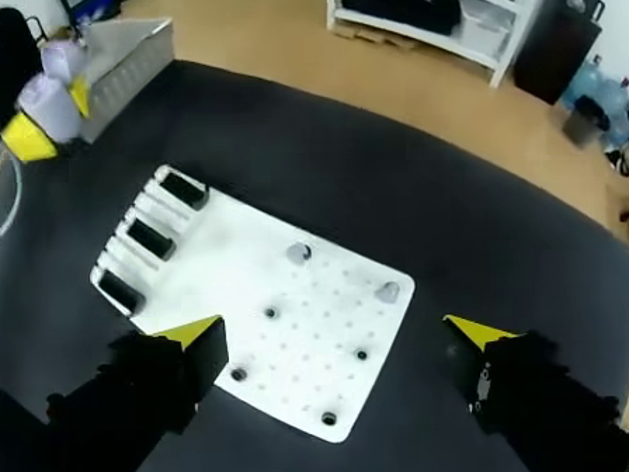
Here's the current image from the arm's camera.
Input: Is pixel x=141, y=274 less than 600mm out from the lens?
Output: yes
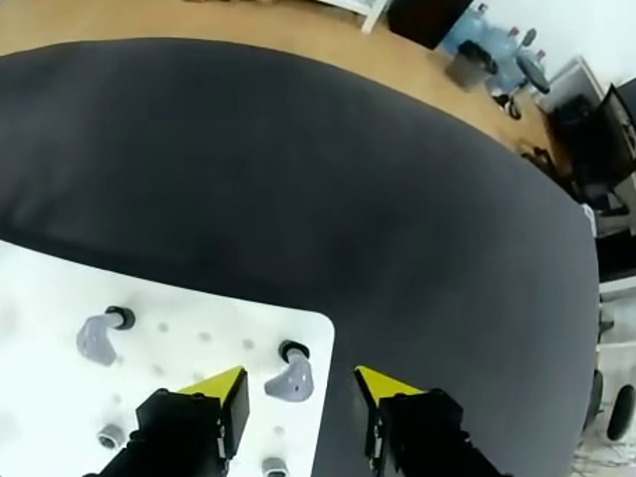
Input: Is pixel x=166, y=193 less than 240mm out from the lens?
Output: yes
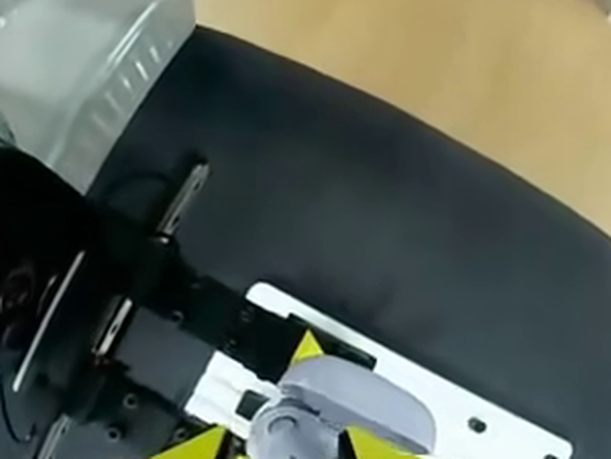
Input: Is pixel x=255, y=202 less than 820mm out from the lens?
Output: yes
